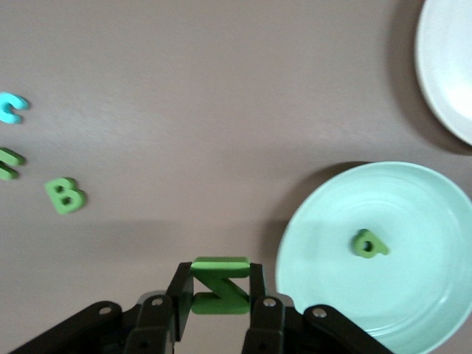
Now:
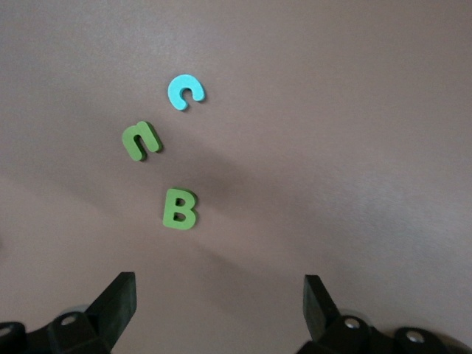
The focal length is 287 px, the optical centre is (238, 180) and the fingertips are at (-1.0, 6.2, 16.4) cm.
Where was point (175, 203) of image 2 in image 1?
[56, 191]
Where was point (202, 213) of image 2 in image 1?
[85, 189]
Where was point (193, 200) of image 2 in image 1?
[69, 182]
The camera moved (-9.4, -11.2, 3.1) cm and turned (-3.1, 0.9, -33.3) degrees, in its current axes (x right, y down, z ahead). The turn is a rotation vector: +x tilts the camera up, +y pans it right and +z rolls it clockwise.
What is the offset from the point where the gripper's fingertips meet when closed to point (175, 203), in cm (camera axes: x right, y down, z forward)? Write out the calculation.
Same point in image 1: (56, 191)
Lens distortion: small
Without the rotation = (56, 191) rotated by (3.1, -0.9, 33.3) degrees = (77, 71)
Parallax in y = 71 - 203 = -132 px
Pixels from centre = 71 - 180 = -109 px
Depth = (focal length · move down - pixels from centre · move ahead) / parallax = (287 · (-11.2) - (-109) · 3.1) / (-132) = (-3214.4 - (-337.9)) / (-132) = -2876.5 / (-132) = 21.8 cm
Right of the camera = (x - centre x) · depth / focal length = (175 - 238) · 21.8 / 287 = -4.8 cm
Down from the camera = (y - centre y) · depth / focal length = (203 - 180) · 21.8 / 287 = 1.7 cm
From the fingertips = (right, down, depth) - fingertips = (-4.8, 1.7, 21.8) - (-1.0, 6.2, 16.4) = (-3.8, -4.5, 5.4) cm
Between the fingers? no
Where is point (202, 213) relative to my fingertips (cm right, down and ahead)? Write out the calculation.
Same point in image 1: (85, 189)
Lens distortion: small
Without the rotation = (85, 189) rotated by (3.1, -0.9, 33.3) degrees = (103, 86)
Parallax in y = 86 - 213 = -127 px
Pixels from centre = 86 - 180 = -94 px
Depth = (focal length · move down - pixels from centre · move ahead) / parallax = (287 · (-11.2) - (-94) · 3.1) / (-127) = (-3214.4 - (-291.4)) / (-127) = -2923 / (-127) = 23.0 cm
Right of the camera = (x - centre x) · depth / focal length = (202 - 238) · 23.0 / 287 = -2.9 cm
Down from the camera = (y - centre y) · depth / focal length = (213 - 180) · 23.0 / 287 = 2.6 cm
From the fingertips = (right, down, depth) - fingertips = (-2.9, 2.6, 23.0) - (-1.0, 6.2, 16.4) = (-1.9, -3.6, 6.6) cm
Between the fingers? no
